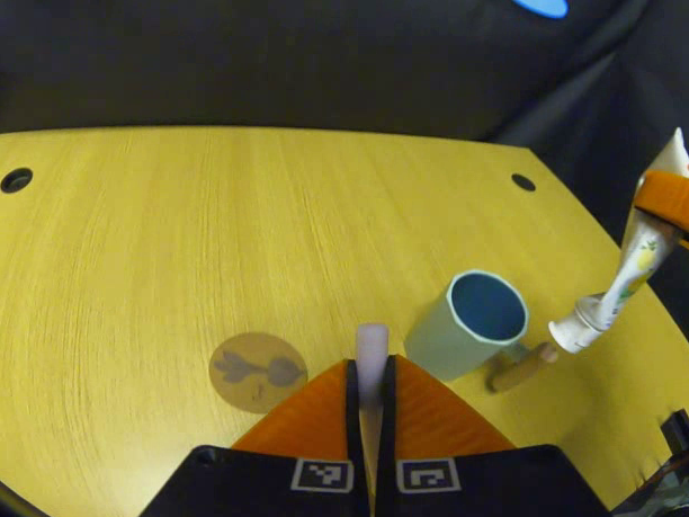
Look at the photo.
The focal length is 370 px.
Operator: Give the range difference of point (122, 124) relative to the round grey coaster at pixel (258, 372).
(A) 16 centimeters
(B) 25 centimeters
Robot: A
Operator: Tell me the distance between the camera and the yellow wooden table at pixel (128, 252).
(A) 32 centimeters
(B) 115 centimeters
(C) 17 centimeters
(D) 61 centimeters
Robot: A
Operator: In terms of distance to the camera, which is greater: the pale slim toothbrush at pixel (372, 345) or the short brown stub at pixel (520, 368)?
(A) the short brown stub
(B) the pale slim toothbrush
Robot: A
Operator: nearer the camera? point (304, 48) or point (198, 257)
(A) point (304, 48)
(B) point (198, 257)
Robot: B
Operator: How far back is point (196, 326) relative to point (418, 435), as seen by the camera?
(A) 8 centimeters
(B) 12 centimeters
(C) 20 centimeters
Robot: C
